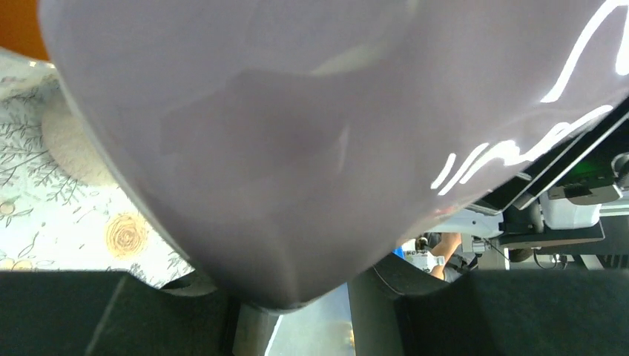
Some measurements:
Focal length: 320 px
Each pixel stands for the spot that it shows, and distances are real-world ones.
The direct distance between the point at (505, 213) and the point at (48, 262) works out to 0.529 m.
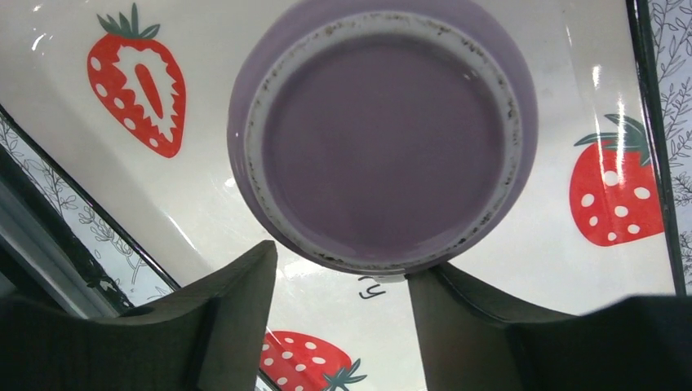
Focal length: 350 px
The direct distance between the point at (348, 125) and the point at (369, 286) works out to 0.153 m.
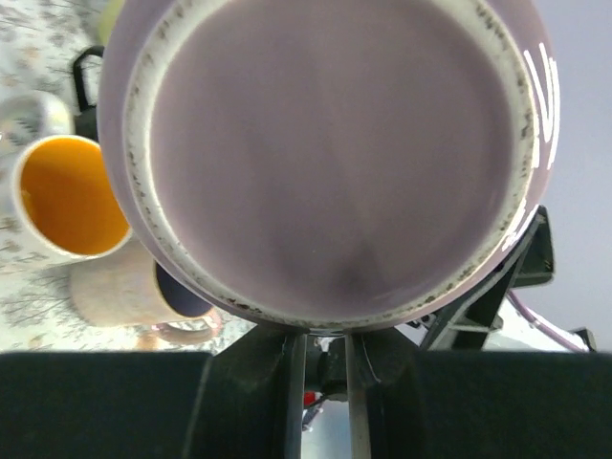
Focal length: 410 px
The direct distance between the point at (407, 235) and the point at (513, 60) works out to 0.041 m.
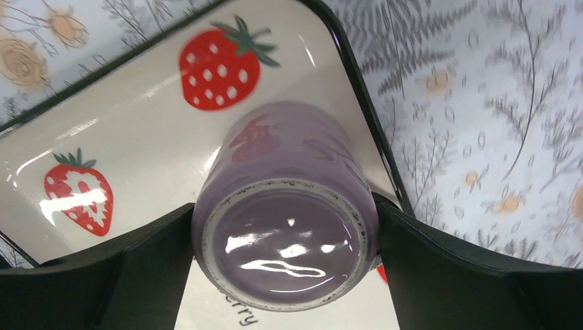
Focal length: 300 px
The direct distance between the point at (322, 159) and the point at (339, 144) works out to 0.040 m.
